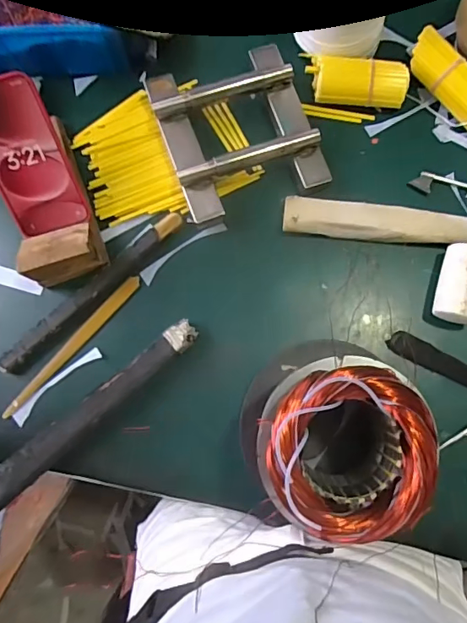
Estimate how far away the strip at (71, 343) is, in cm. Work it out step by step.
Endpoints: (139, 277), (2, 417)
Physical span ~ 23.2 cm
Span in pixels = sqrt((139 - 2)**2 + (417 - 277)**2) = 196 px
Focal length ~ 480 px
Depth = focal length * physical span / span in pixels = 480 * 23.2 / 196 = 56.8 cm
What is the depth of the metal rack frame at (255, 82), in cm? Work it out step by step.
Endpoints: (167, 74), (213, 220)
Physical span ~ 19.0 cm
Span in pixels = sqrt((213 - 167)**2 + (220 - 74)**2) = 153 px
Depth = focal length * physical span / span in pixels = 480 * 19.0 / 153 = 59.6 cm
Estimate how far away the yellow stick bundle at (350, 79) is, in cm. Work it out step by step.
Endpoints: (305, 73), (410, 80)
Physical span ~ 13.4 cm
Span in pixels = sqrt((410 - 305)**2 + (80 - 73)**2) = 105 px
Depth = focal length * physical span / span in pixels = 480 * 13.4 / 105 = 61.3 cm
